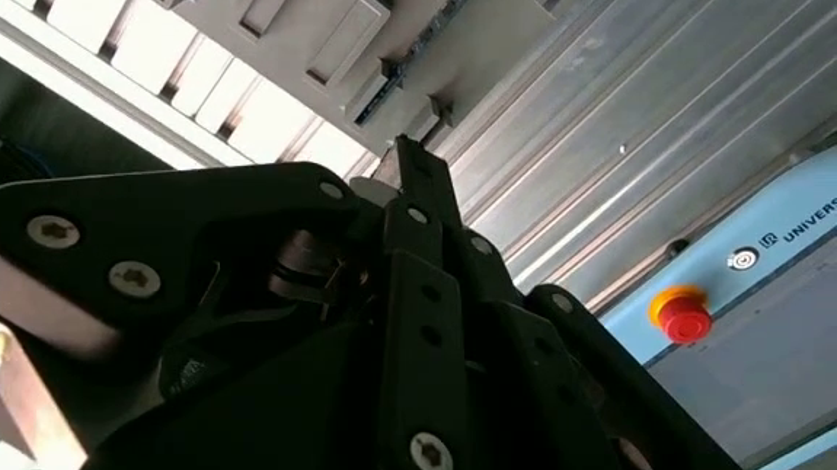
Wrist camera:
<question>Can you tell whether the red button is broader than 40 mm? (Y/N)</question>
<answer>N.</answer>
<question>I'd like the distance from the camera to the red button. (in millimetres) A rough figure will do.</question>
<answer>~353 mm.</answer>
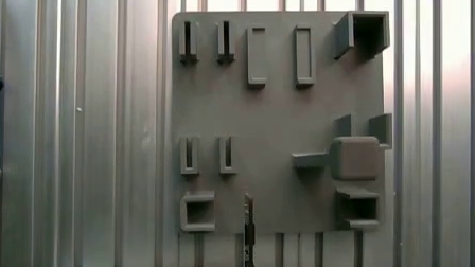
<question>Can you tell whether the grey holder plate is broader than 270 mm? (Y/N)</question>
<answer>N.</answer>
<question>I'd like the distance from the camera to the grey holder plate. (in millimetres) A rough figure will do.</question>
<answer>~409 mm.</answer>
